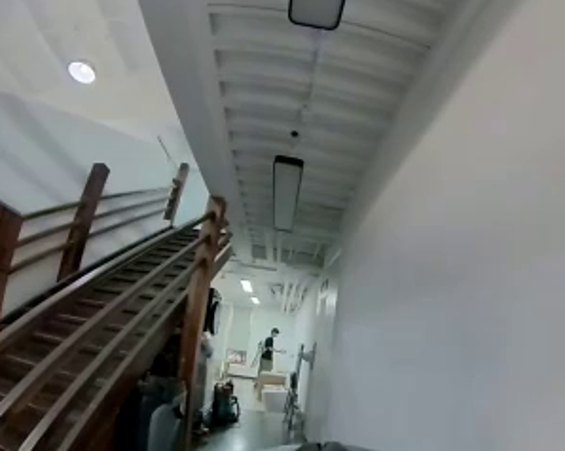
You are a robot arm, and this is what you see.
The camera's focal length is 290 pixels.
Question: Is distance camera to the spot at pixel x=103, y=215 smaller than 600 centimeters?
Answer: Yes

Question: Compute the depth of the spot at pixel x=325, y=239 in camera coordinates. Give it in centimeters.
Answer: 338.8 centimeters or so.

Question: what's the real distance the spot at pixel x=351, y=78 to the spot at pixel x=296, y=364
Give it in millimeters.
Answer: 3384 millimeters

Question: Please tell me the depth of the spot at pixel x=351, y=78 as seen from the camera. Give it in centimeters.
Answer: 158.9 centimeters or so.

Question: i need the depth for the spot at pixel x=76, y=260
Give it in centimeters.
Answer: I'd estimate 270.8 centimeters.

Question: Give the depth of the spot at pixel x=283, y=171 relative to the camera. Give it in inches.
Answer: 80.9 inches from the camera.

